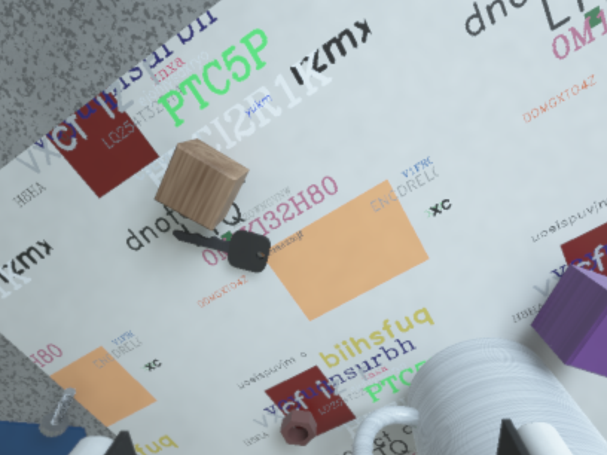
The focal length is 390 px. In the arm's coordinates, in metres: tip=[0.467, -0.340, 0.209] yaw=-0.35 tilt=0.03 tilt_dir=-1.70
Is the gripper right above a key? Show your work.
Key: pixel (235, 249)
Where the gripper would land: (327, 276)
Error right in the picture ≈ -0.044 m
Error up in the picture ≈ 0.019 m
Picture right, in the arm's axes = (cos(yaw), sin(yaw)) = (cos(-0.35), sin(-0.35)) = (0.939, -0.343)
Picture up, in the arm's axes = (-sin(yaw), cos(yaw)) = (0.343, 0.939)
Move = error right · picture right + error up · picture up = -0.044 · (0.939, -0.343) + 0.019 · (0.343, 0.939) = (-0.035, 0.033) m
Target = tip + move = (0.467, -0.340) + (-0.035, 0.033) = (0.432, -0.307) m
Distance to move = √((-0.035)² + 0.033²) = 0.048 m
Lined up (within 0.02 m)? 0.048 ≥ 0.02, so no
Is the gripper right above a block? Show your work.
Block: pixel (604, 326)
Where the gripper would land: (327, 276)
Error right in the picture ≈ 0.125 m
Error up in the picture ≈ -0.013 m
Picture right, in the arm's axes = (cos(yaw), sin(yaw)) = (cos(-0.35), sin(-0.35)) = (0.939, -0.343)
Picture up, in the arm's axes = (-sin(yaw), cos(yaw)) = (0.343, 0.939)
Move = error right · picture right + error up · picture up = 0.125 · (0.939, -0.343) + (-0.013) · (0.343, 0.939) = (0.113, -0.055) m
Target = tip + move = (0.467, -0.340) + (0.113, -0.055) = (0.580, -0.395) m
Distance to move = √(0.113² + (-0.055)²) = 0.126 m
Lined up (within 0.02 m)? 0.126 ≥ 0.02, so no
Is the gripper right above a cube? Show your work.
Cube: pixel (201, 183)
Where the gripper would land: (327, 276)
Error right in the picture ≈ -0.047 m
Error up in the picture ≈ 0.056 m
Picture right, in the arm's axes = (cos(yaw), sin(yaw)) = (cos(-0.35), sin(-0.35)) = (0.939, -0.343)
Picture up, in the arm's axes = (-sin(yaw), cos(yaw)) = (0.343, 0.939)
Move = error right · picture right + error up · picture up = -0.047 · (0.939, -0.343) + 0.056 · (0.343, 0.939) = (-0.025, 0.069) m
Target = tip + move = (0.467, -0.340) + (-0.025, 0.069) = (0.442, -0.271) m
Distance to move = √((-0.025)² + 0.069²) = 0.073 m
Lined up (within 0.02 m)? 0.073 ≥ 0.02, so no
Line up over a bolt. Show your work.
Bolt: pixel (58, 418)
Where the gripper would land: (327, 276)
Error right in the picture ≈ -0.165 m
Error up in the picture ≈ -0.081 m
Picture right, in the arm's axes = (cos(yaw), sin(yaw)) = (cos(-0.35), sin(-0.35)) = (0.939, -0.343)
Picture up, in the arm's axes = (-sin(yaw), cos(yaw)) = (0.343, 0.939)
Move = error right · picture right + error up · picture up = -0.165 · (0.939, -0.343) + (-0.081) · (0.343, 0.939) = (-0.183, -0.019) m
Target = tip + move = (0.467, -0.340) + (-0.183, -0.019) = (0.284, -0.359) m
Distance to move = √((-0.183)² + (-0.019)²) = 0.184 m
Lined up before moving (within 0.02 m)? 0.184 ≥ 0.02, so no
